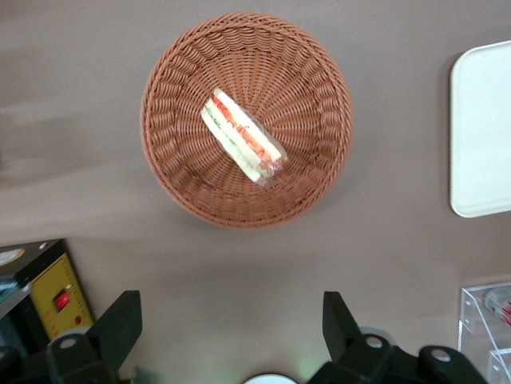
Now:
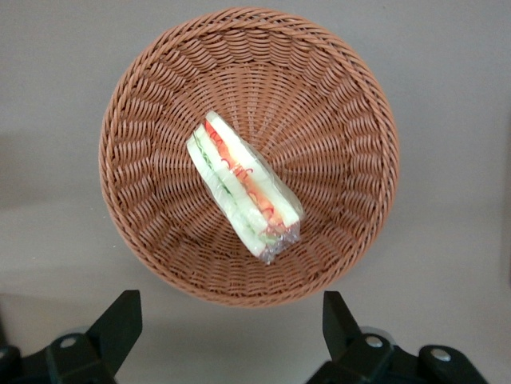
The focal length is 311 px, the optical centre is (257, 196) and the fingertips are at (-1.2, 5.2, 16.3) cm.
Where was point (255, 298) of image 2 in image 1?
[257, 222]
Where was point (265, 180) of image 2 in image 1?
[257, 132]
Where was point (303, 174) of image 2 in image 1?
[286, 130]
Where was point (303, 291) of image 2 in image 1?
[291, 214]
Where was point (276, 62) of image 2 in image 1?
[261, 48]
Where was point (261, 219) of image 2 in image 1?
[256, 157]
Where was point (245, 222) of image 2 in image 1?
[246, 160]
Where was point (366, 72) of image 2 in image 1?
[324, 53]
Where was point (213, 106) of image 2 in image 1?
[217, 84]
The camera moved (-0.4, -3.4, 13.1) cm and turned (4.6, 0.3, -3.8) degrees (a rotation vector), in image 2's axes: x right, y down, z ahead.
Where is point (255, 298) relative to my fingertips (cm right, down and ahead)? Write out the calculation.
Match in image 1: (257, 222)
Lens distortion: small
With the camera's turn undone = (257, 222) rotated by (-4.6, -0.3, 3.8) degrees = (253, 247)
Parallax in y = 247 - 298 = -51 px
Pixels from centre = 247 - 196 = 51 px
Depth = (focal length × move down - pixels from centre × move ahead) / parallax = (311 × (-3.4) - 51 × 13.1) / (-51) = (-1057.4 - 668.1) / (-51) = -1725.5 / (-51) = 33.8 cm
Right of the camera = (x - centre x) × depth / focal length = (255 - 257) × 33.8 / 311 = -0.2 cm
Down from the camera = (y - centre y) × depth / focal length = (298 - 196) × 33.8 / 311 = 11.1 cm
Offset = (right, down, depth) - fingertips = (-0.2, 11.1, 33.8) - (-1.2, 5.2, 16.3) = (1.0, 5.9, 17.5) cm
Between the fingers? no
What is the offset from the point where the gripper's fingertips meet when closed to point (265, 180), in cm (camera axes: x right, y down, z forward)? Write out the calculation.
Match in image 1: (257, 132)
Lens distortion: small
With the camera's turn undone = (257, 132) rotated by (-4.6, -0.3, 3.8) degrees = (259, 158)
Parallax in y = 158 - 180 = -22 px
Pixels from centre = 158 - 196 = -38 px
Depth = (focal length × move down - pixels from centre × move ahead) / parallax = (311 × (-3.4) - (-38) × 13.1) / (-22) = (-1057.4 - (-497.8)) / (-22) = -559.6 / (-22) = 25.4 cm
Right of the camera = (x - centre x) × depth / focal length = (265 - 257) × 25.4 / 311 = 0.7 cm
Down from the camera = (y - centre y) × depth / focal length = (180 - 196) × 25.4 / 311 = -1.3 cm
Offset = (right, down, depth) - fingertips = (0.7, -1.3, 25.4) - (-1.2, 5.2, 16.3) = (1.9, -6.5, 9.1) cm
Between the fingers? no
